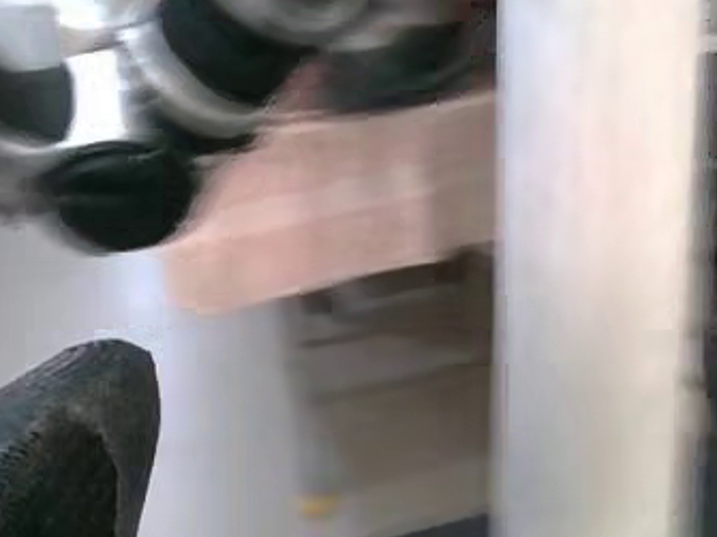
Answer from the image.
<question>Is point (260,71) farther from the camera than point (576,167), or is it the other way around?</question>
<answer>point (260,71)</answer>
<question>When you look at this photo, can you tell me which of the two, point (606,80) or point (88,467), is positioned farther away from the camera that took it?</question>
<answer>point (606,80)</answer>
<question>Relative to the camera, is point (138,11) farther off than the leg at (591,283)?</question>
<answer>yes</answer>
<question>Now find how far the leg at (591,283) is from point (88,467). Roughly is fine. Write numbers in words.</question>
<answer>one hundred thirty-four millimetres</answer>
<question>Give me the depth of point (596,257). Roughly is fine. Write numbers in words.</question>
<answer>one hundred eighty-eight millimetres</answer>
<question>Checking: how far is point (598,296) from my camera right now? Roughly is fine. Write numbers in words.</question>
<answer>one hundred ninety millimetres</answer>
